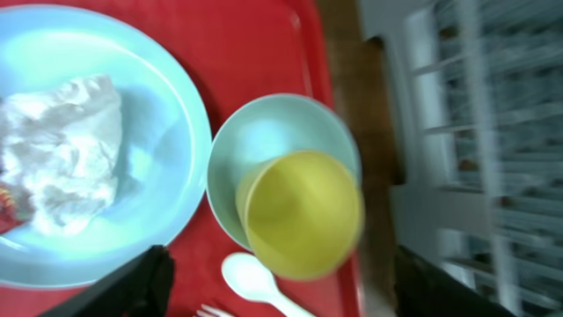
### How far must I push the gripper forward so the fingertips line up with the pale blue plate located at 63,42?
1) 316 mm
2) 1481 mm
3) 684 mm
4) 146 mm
4

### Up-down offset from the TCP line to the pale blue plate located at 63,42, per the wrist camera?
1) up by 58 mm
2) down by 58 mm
1

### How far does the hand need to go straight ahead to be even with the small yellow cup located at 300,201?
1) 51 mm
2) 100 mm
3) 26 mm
2

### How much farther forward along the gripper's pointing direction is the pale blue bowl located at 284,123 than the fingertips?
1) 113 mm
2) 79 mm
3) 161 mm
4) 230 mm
3

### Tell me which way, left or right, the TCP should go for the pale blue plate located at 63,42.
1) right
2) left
2

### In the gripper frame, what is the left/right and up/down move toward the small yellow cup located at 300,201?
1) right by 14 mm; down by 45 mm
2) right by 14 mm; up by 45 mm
1

